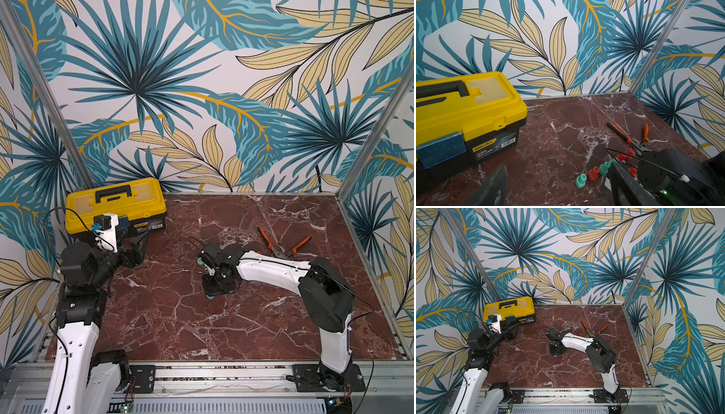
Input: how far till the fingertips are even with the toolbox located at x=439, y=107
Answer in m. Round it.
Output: 0.16 m
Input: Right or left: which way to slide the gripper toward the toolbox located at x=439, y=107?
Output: left
